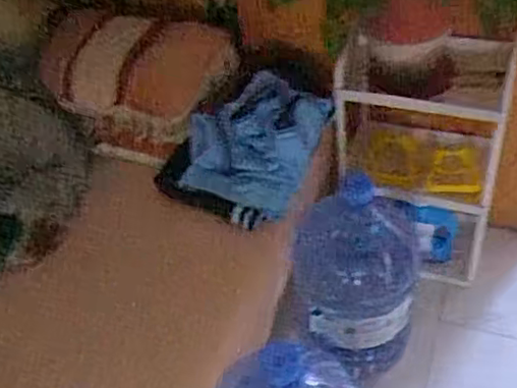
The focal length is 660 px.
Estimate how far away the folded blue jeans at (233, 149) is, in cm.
124.2
